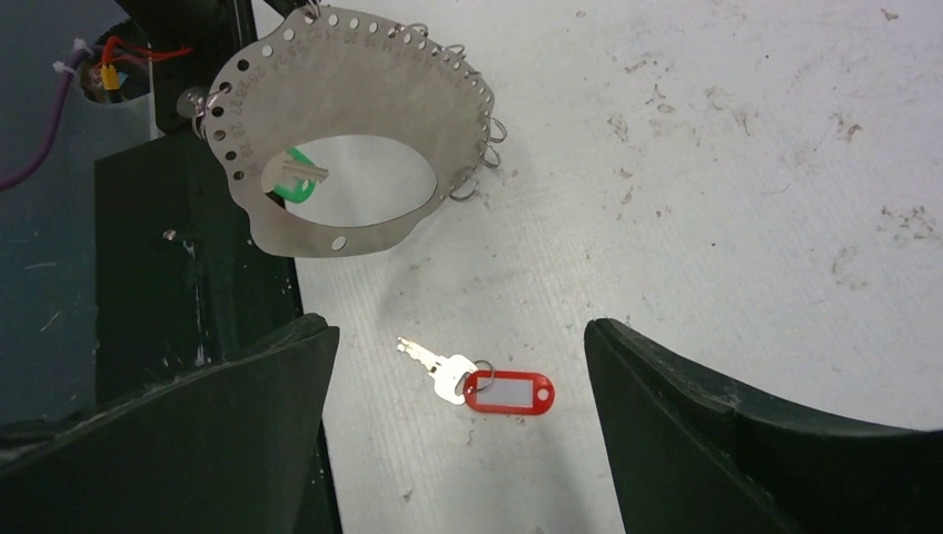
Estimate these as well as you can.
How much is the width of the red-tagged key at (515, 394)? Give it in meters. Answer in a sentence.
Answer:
Side to side, the width of the red-tagged key at (515, 394) is about 0.023 meters.
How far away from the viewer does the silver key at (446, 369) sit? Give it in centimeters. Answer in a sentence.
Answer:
The silver key at (446, 369) has a depth from the camera of 27.1 centimeters.
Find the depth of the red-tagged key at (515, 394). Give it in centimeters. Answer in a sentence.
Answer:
In this image, the depth of the red-tagged key at (515, 394) is roughly 26.0 centimeters.
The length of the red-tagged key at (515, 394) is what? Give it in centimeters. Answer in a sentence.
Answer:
The length of the red-tagged key at (515, 394) is about 4.8 centimeters.
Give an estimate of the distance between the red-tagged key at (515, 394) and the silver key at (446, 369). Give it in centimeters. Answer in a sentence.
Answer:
The real-world distance between the red-tagged key at (515, 394) and the silver key at (446, 369) is approximately 4.1 centimeters.
